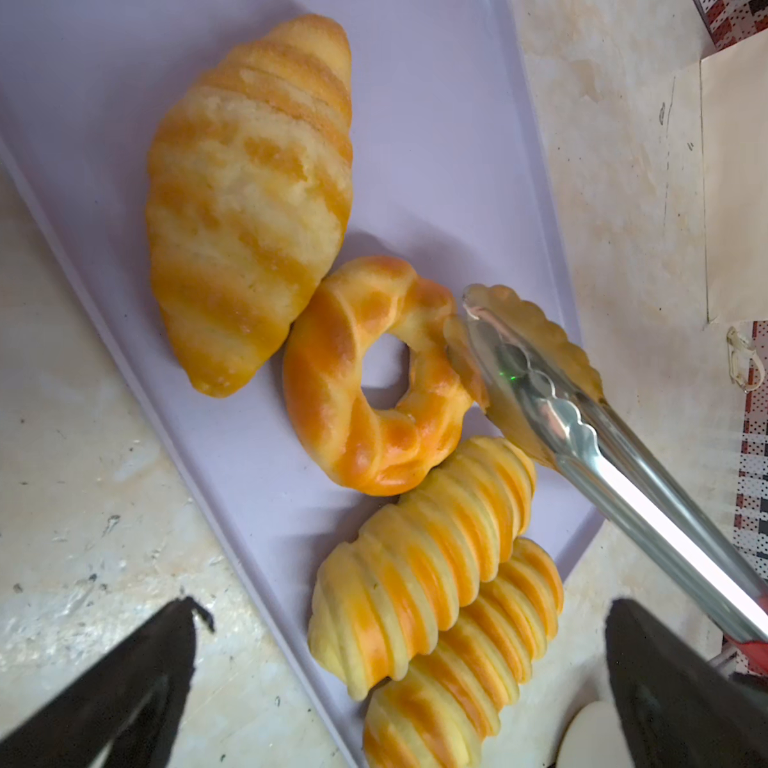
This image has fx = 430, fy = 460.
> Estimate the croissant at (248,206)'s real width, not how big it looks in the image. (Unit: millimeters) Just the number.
67
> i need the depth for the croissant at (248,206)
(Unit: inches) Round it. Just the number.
5
